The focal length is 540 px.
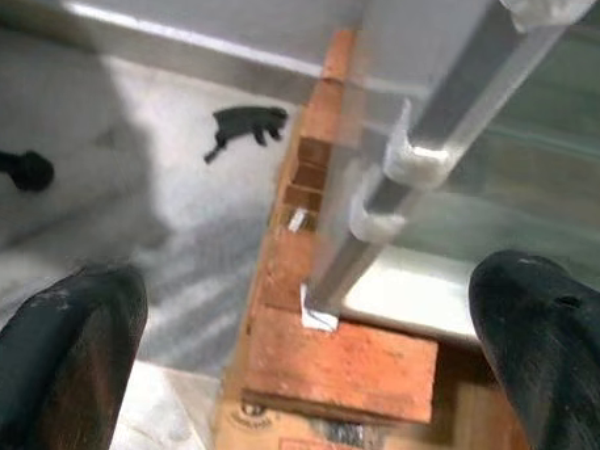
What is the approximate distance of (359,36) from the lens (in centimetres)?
65.6

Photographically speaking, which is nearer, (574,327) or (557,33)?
(574,327)

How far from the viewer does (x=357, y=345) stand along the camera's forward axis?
0.578 m

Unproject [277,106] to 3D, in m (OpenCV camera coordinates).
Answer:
(-0.037, -0.191, 0.883)

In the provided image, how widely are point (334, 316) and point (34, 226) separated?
487mm

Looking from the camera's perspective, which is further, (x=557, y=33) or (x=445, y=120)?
(x=445, y=120)

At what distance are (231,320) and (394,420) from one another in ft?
0.896

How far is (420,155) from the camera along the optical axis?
27.6cm

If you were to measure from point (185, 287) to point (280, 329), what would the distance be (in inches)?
9.36

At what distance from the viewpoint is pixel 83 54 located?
2.875 ft

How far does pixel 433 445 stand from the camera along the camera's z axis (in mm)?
715

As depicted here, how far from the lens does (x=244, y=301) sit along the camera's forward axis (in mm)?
765

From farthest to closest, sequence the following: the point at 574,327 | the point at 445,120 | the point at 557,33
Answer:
the point at 445,120
the point at 557,33
the point at 574,327

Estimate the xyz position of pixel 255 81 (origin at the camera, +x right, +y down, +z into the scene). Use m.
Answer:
(-0.072, -0.227, 0.866)

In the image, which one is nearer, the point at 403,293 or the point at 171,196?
the point at 403,293

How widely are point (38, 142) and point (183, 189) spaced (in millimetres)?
238

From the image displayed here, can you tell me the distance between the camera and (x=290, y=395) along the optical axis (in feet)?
1.808

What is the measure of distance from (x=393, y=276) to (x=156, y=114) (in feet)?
1.625

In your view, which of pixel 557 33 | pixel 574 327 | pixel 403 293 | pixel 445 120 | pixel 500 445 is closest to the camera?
pixel 574 327

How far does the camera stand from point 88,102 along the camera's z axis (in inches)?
33.39

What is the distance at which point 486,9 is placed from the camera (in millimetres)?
194

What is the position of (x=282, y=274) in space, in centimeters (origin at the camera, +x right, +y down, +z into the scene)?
(-1.9, 5.7, 59.6)

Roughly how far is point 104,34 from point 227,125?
0.238 metres
